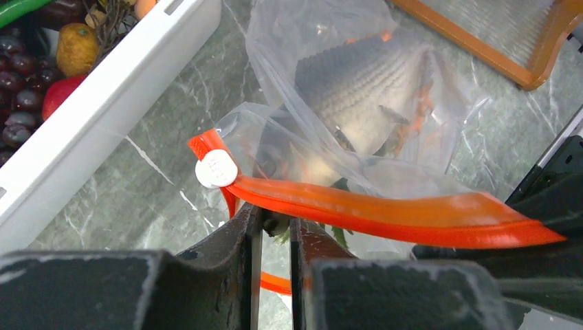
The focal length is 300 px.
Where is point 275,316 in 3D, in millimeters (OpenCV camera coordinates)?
(-18, 174, 344)

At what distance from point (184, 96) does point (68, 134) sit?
0.579ft

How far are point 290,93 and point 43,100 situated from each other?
0.918ft

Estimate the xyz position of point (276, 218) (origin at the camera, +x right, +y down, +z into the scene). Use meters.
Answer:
(-0.006, 0.022, 0.126)

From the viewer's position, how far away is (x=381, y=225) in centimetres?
8.1

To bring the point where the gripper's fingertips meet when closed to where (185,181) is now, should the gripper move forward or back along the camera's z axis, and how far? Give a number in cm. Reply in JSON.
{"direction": "forward", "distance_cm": 20.8}

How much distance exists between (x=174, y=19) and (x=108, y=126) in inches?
5.12

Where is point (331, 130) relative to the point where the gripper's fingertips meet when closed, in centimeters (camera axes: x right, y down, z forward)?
(2.7, -3.6, 0.2)

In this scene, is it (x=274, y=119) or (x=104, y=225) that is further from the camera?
(x=104, y=225)

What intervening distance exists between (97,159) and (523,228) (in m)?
0.365

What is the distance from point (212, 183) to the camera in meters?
0.122

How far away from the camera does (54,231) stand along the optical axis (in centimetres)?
32.9

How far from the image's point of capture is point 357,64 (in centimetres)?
17.0

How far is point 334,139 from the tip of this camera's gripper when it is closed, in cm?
4.3

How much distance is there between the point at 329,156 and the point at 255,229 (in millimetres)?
62

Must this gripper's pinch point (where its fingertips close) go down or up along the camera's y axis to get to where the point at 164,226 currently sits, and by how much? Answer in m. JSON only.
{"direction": "down", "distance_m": 0.052}

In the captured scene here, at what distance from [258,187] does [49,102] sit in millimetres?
285

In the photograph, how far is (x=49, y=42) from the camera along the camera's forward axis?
0.318 m

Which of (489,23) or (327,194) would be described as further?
(489,23)

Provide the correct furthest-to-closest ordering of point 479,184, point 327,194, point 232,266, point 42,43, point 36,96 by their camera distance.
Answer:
point 479,184 → point 42,43 → point 36,96 → point 327,194 → point 232,266

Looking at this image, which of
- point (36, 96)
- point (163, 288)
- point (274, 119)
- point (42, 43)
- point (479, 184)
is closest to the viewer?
point (163, 288)

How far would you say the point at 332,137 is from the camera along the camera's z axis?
0.148m

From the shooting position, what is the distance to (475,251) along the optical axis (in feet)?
0.259

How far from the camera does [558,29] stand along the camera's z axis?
43.4cm

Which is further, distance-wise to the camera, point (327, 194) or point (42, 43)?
point (42, 43)

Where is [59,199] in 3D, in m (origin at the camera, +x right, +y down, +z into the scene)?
(-0.239, 0.034, 0.303)

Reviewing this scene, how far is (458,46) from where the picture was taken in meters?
0.443
